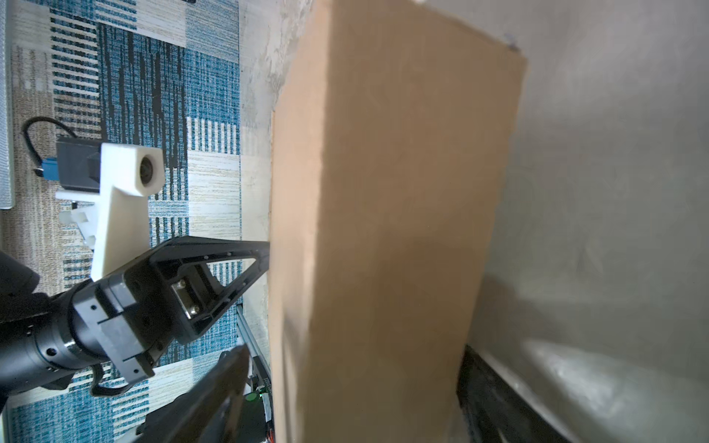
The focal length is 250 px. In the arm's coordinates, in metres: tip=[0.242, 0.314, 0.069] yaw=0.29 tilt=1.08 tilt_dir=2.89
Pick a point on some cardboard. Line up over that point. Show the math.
Cardboard: at (397, 106)
Spot straight below the gripper: (440, 327)
Offset right in the image ≈ 0.038 m (measured in the arm's xy plane; from this camera angle, the point appears left of the landing spot)
Offset up in the image ≈ 0.074 m
Image right, in the arm's axes = (cos(yaw), sin(yaw)) = (cos(0.29), sin(0.29)) = (0.958, 0.286)
Image up, in the arm's axes = (-sin(yaw), cos(yaw)) = (-0.286, 0.958)
Move = offset right · image right + offset up · image up = 0.038 · (0.958, 0.286) + 0.074 · (-0.286, 0.958) = (0.015, 0.082) m
New position = tip + move = (0.242, 0.314) + (0.015, 0.082) = (0.257, 0.396) m
Distance to move = √(0.015² + 0.082²) = 0.083 m
Lined up to begin with (within 0.02 m)? 0.083 ≥ 0.02, so no
